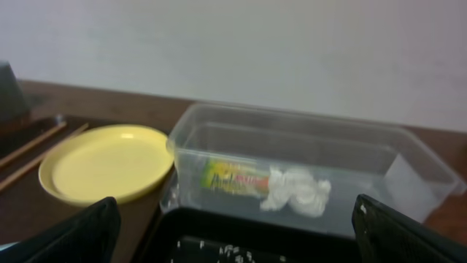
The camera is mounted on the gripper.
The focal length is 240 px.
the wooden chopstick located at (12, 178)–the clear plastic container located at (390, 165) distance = 54.0 cm
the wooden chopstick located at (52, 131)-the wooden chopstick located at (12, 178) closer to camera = the wooden chopstick located at (12, 178)
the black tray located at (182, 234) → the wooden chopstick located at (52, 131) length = 34.1 cm
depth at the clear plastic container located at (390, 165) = 35.0 cm
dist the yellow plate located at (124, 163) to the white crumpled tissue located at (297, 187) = 26.8 cm
